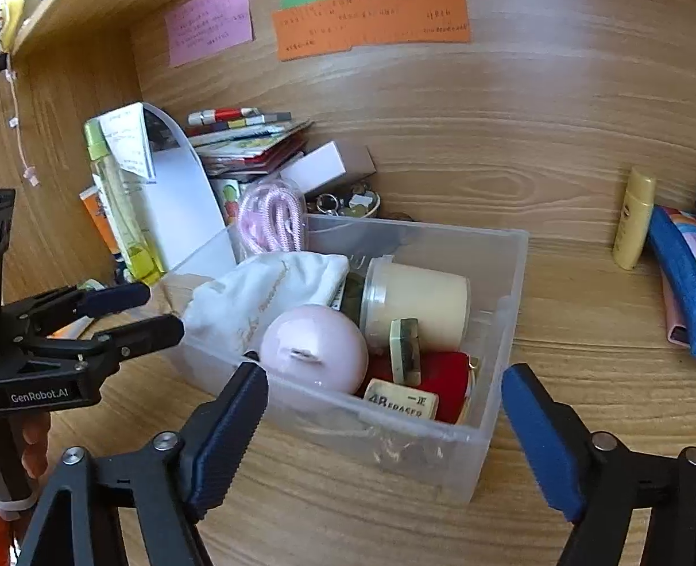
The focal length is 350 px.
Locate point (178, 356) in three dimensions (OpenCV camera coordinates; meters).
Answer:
(-0.121, 0.052, 0.229)

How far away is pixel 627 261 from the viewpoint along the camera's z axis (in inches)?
10.71

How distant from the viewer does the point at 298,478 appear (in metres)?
0.189

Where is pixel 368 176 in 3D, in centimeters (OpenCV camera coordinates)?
(2.2, -12.0, 38.6)

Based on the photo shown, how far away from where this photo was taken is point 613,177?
27.4 centimetres

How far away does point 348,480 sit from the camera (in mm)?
185

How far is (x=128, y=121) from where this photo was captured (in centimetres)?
25.1

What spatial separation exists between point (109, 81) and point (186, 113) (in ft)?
0.466

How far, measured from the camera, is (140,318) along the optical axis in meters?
0.235

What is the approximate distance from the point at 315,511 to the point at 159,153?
346 millimetres

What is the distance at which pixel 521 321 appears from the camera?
26.1cm

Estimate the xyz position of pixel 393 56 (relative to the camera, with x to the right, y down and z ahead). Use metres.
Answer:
(0.040, -0.224, 0.298)

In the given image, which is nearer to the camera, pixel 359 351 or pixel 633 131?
pixel 359 351

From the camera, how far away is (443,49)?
10.87 inches

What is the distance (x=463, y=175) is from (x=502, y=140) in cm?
5.7

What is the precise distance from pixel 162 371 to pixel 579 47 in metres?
0.479

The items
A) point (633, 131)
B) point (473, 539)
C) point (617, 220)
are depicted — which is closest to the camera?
point (473, 539)

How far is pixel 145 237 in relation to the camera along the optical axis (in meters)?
0.394

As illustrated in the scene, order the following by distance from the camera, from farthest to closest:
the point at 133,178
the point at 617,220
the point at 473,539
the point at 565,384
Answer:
the point at 133,178
the point at 617,220
the point at 565,384
the point at 473,539

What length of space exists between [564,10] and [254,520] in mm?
457

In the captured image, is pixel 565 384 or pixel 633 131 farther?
pixel 633 131

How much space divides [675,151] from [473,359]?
0.302 metres
